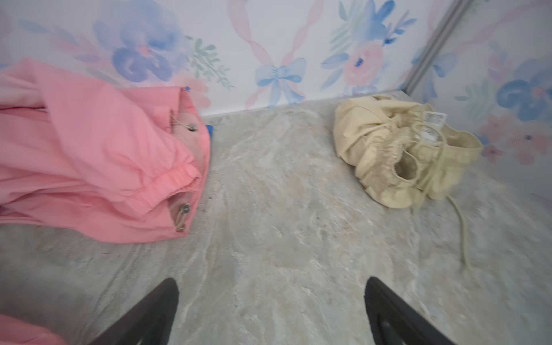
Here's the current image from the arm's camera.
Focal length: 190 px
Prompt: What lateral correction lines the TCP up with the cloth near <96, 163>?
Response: Left: 0.200 m.

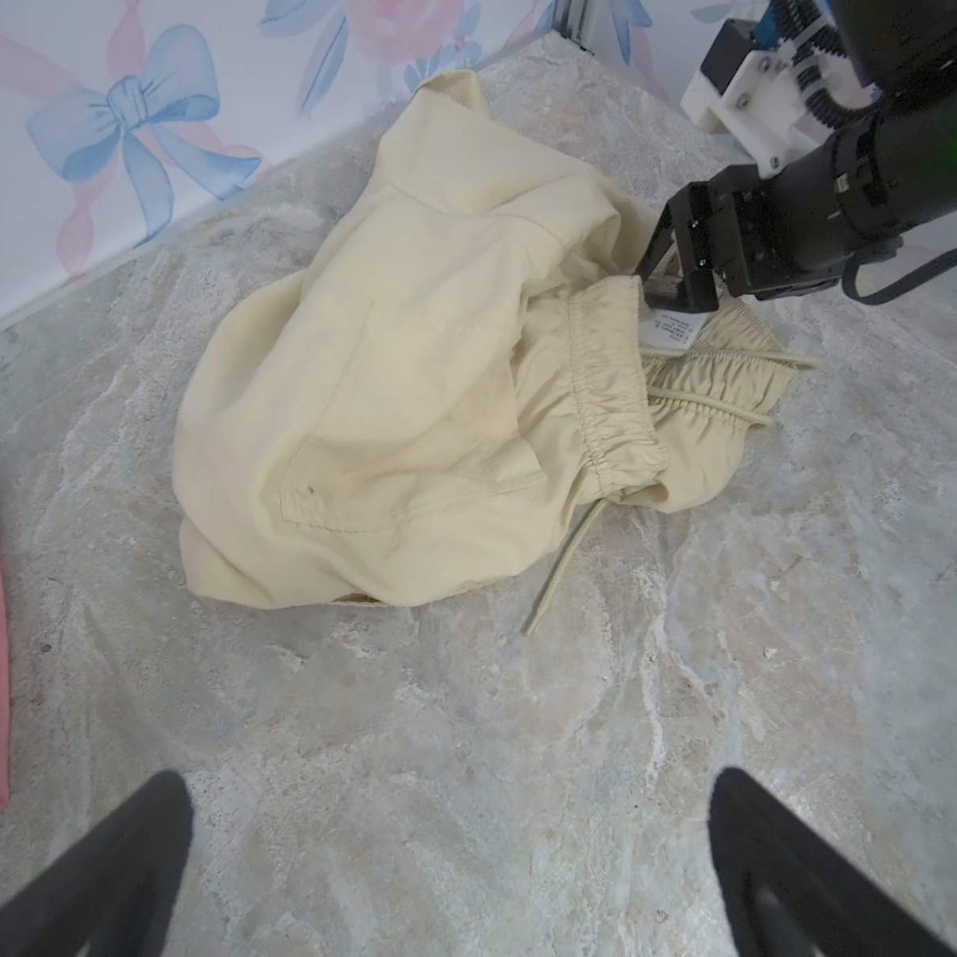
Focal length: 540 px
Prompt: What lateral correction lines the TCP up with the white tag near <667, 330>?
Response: Right: 0.159 m.

